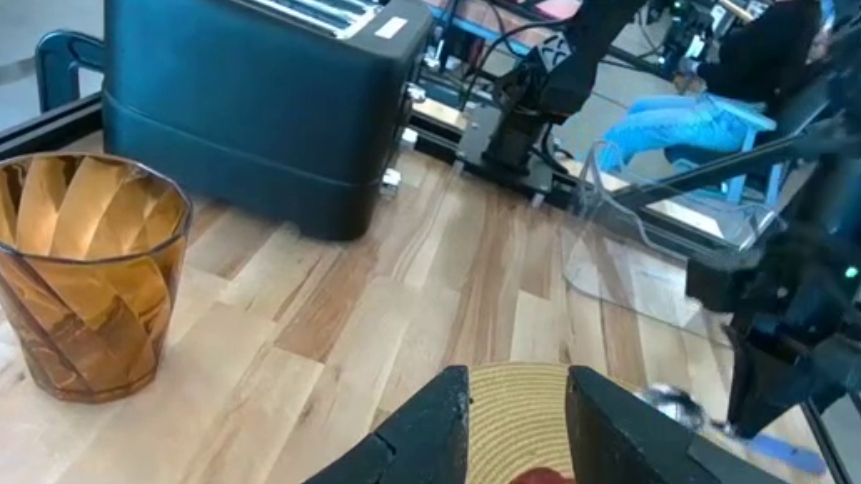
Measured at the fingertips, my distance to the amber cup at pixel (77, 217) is 30.0 cm.
